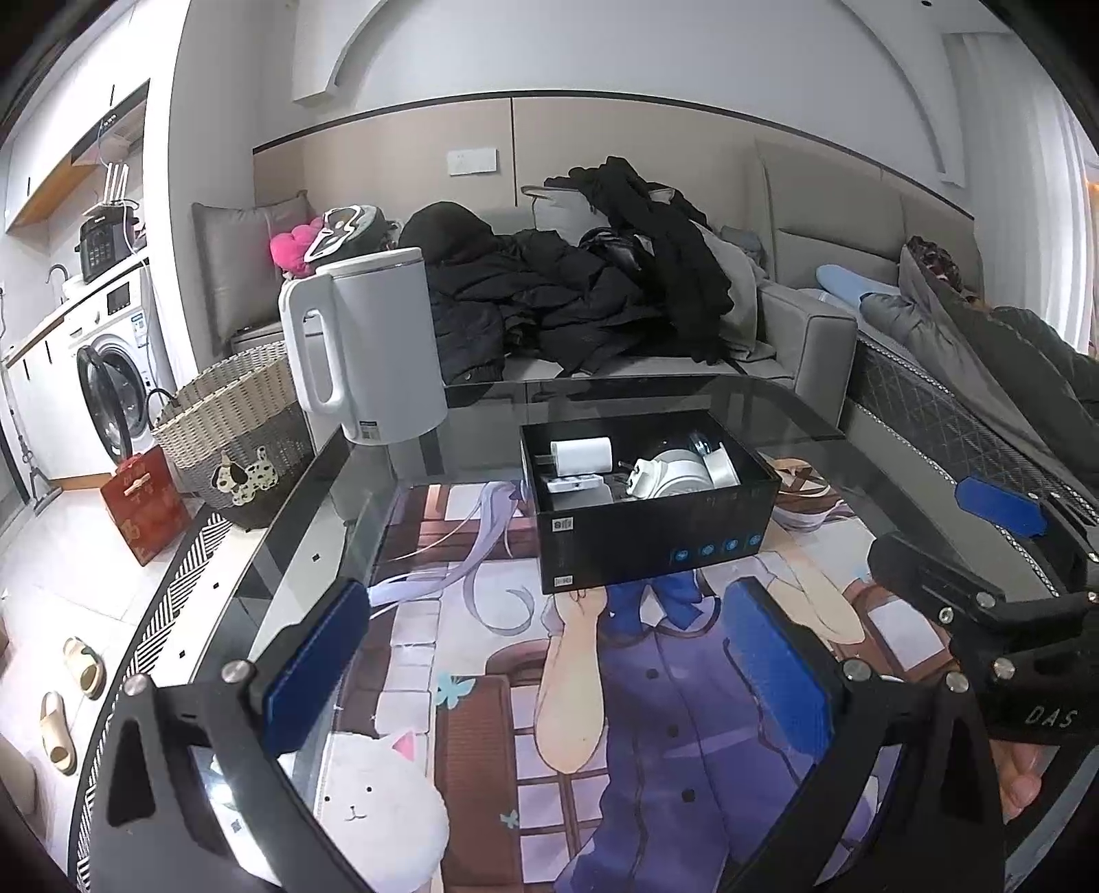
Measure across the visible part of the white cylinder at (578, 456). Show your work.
Real size ≈ 4.5 cm
Edge pixels: (553, 459), (612, 454)
Size in the image = √((612 - 553)² + (459 - 454)²) = 59 px
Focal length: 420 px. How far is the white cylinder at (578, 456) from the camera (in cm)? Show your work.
Depth = focal length × real size / size in the image = 420 × 4.5 / 59 = 32.0 cm
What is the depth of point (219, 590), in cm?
77.6
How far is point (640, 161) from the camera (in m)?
1.22
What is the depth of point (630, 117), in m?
1.13
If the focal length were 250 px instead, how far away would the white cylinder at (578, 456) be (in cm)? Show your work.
Depth = focal length × real size / size in the image = 250 × 4.5 / 59 = 19.1 cm
